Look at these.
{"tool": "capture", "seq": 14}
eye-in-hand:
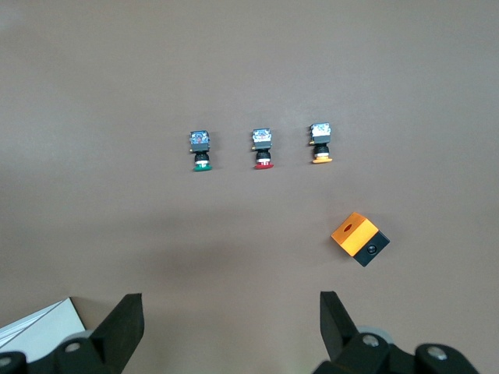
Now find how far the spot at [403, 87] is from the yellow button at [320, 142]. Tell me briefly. I get 205 mm.
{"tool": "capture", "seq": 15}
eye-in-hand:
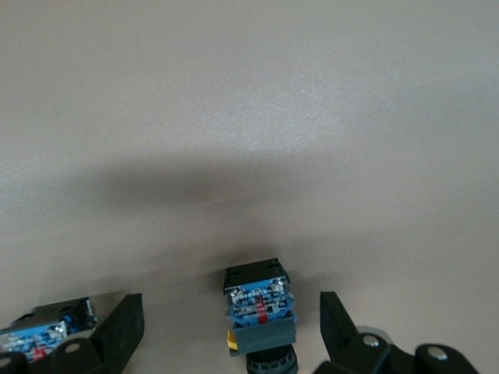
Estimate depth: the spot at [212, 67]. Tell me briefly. It's about 167 mm away.
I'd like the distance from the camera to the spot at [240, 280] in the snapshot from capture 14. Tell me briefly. Somewhere near 657 mm.
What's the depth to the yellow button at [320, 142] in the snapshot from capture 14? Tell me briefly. It's roughly 598 mm from the lens.
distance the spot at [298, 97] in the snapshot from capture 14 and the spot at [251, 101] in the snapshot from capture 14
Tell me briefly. The distance is about 96 mm.
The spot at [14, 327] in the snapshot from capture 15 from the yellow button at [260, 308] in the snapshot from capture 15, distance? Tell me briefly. The distance is about 130 mm.
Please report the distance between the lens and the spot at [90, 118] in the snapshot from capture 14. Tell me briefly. About 623 mm.
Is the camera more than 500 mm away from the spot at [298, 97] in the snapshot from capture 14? yes
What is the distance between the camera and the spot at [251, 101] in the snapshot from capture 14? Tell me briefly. I'd estimate 616 mm.
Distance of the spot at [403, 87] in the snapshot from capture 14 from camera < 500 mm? no
